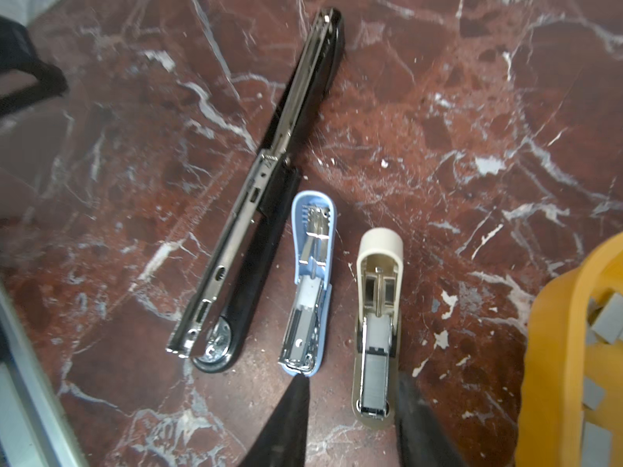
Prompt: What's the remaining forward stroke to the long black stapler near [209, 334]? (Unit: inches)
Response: ~2.4 in

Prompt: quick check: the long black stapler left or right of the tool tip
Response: left

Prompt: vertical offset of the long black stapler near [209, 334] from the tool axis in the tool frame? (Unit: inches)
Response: down: 1.5 in

